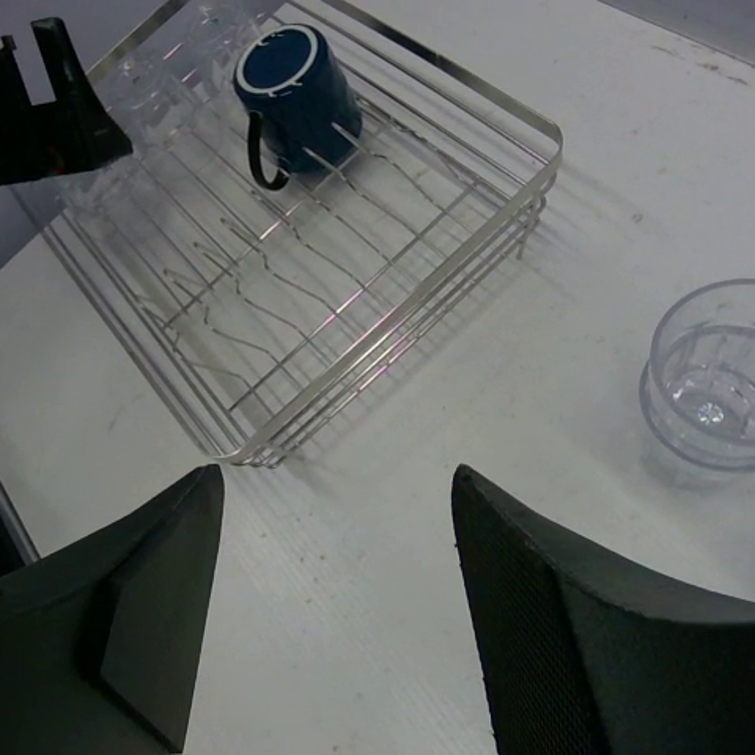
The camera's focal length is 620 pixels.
Comparing the dish rack and the dark blue mug, the more distant object is the dish rack.
The width across the dark blue mug works out to 3 inches.
